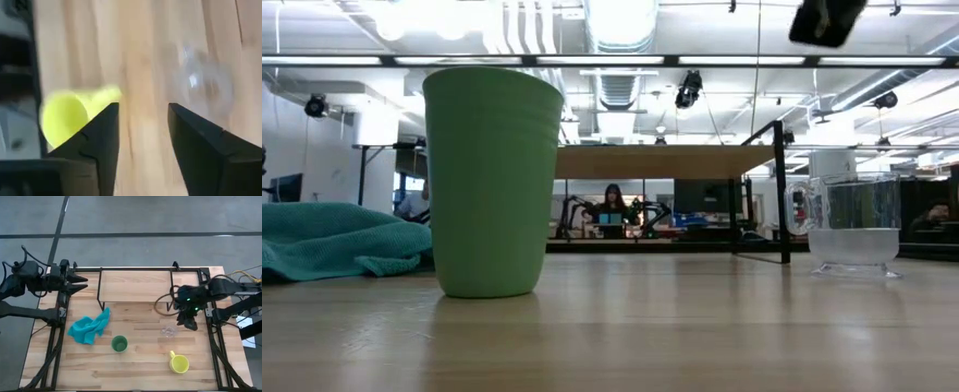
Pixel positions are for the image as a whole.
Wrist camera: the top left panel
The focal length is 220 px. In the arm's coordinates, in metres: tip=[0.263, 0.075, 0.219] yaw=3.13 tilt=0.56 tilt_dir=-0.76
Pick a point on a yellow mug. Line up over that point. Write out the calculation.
Yellow mug: pixel (68, 115)
Going straight down, the gripper lands at: (202, 90)
Offset right in the picture: about -0.206 m
Offset up in the picture: about -0.046 m
Picture right, in the arm's axes = (cos(yaw), sin(yaw)) = (cos(3.13), sin(3.13)) = (-1.000, 0.012)
Picture up, in the arm's axes = (-sin(yaw), cos(yaw)) = (-0.012, -1.000)
Move = offset right * picture right + offset up * picture up = -0.206 * (-1.000, 0.012) + (-0.046) * (-0.012, -1.000) = (0.207, 0.044) m
New position = tip + move = (0.263, 0.075) + (0.207, 0.044) = (0.470, 0.119) m
Length of the move = sqrt(0.207^2 + 0.044^2) = 0.212 m
Lined up already (within 0.02 m)? 0.212 >= 0.02, so no
